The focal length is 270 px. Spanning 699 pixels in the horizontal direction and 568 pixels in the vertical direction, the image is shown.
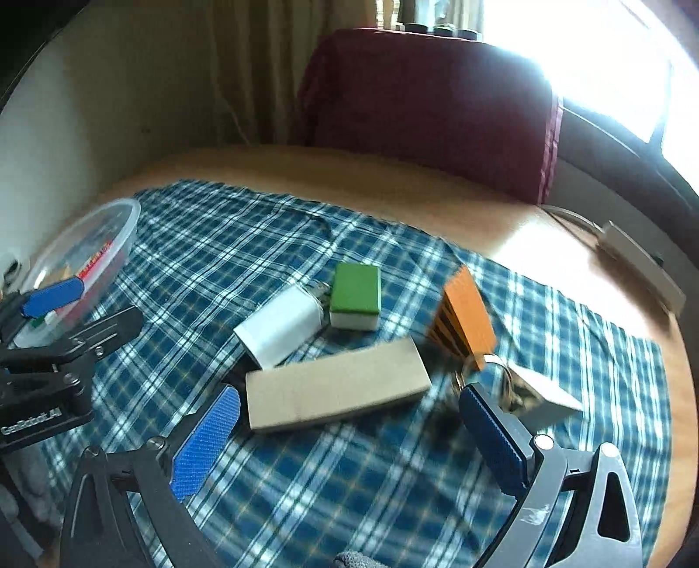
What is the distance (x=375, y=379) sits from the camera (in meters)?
0.127

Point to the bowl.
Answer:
[88, 245]

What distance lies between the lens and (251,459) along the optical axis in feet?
0.366

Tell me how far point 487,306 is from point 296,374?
14.0 centimetres

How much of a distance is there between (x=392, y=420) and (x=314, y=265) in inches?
4.84

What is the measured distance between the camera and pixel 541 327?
0.167m

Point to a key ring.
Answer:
(494, 372)

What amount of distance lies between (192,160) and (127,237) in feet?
1.017

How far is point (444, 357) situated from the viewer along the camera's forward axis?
0.152 metres

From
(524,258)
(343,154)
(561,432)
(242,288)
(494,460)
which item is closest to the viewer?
(494,460)

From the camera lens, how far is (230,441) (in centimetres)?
11.6

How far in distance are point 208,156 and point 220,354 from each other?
1.432ft

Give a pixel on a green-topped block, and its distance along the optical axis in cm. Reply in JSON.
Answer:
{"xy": [355, 295], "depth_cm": 15.7}

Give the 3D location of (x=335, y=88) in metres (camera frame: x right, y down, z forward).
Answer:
(-0.028, -0.392, 0.367)

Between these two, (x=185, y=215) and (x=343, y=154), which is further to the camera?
(x=343, y=154)

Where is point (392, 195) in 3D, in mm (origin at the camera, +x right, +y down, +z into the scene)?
(45, -121, 275)

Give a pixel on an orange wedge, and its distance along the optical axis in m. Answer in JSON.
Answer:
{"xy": [468, 315], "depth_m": 0.140}

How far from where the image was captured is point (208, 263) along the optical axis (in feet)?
0.657

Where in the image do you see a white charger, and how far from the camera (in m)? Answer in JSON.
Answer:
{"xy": [280, 326], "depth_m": 0.130}

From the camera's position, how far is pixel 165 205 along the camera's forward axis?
0.894 ft

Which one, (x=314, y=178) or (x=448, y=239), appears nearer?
(x=448, y=239)

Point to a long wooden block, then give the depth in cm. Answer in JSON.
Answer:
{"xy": [337, 385], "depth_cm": 12.5}

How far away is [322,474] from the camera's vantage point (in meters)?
0.110
